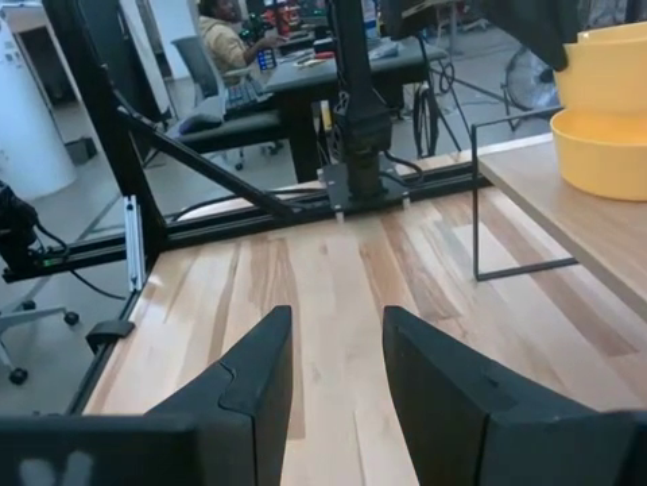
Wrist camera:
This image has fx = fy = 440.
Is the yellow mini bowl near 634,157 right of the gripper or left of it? right
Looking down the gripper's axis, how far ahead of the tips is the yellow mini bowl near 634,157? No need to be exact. around 189 mm
